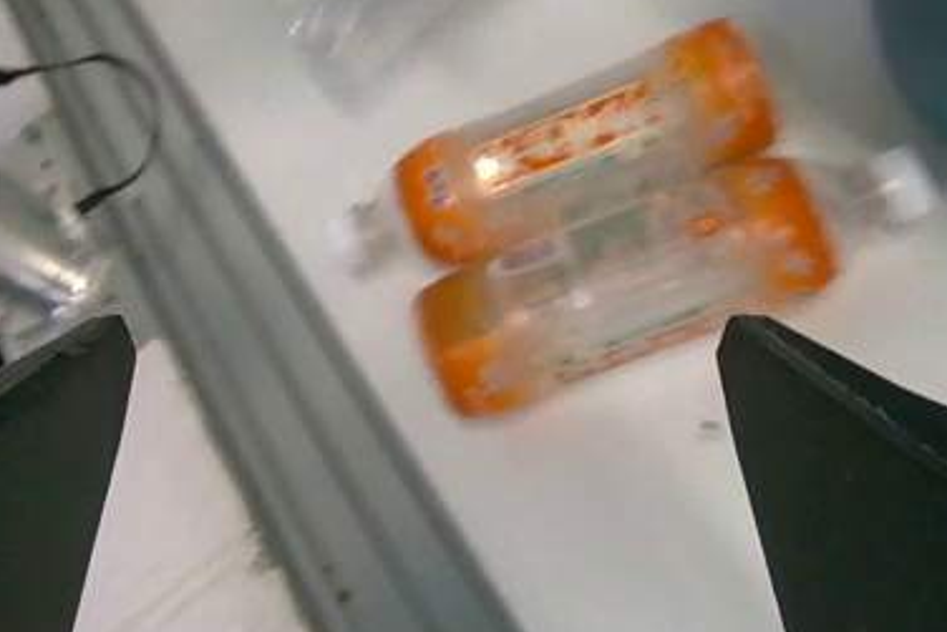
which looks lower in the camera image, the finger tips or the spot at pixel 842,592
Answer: the spot at pixel 842,592
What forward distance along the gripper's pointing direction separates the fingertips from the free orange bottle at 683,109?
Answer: about 23.2 centimetres
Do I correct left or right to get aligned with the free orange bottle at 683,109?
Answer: right
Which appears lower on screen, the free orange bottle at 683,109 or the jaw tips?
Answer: the jaw tips
